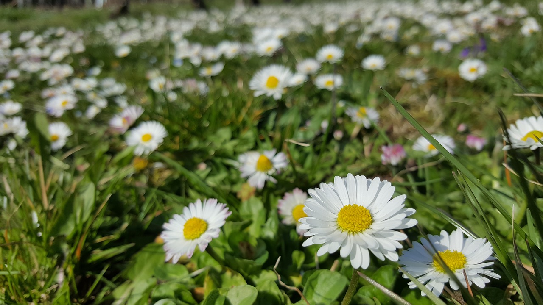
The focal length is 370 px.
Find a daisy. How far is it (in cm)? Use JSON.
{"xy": [356, 219], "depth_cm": 8.0}
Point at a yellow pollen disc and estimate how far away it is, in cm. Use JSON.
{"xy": [354, 218], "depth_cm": 8.0}
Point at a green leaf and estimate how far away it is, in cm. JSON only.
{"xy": [242, 295], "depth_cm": 9.3}
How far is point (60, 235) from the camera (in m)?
0.11
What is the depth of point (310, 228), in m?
0.08
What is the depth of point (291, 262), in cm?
11.1
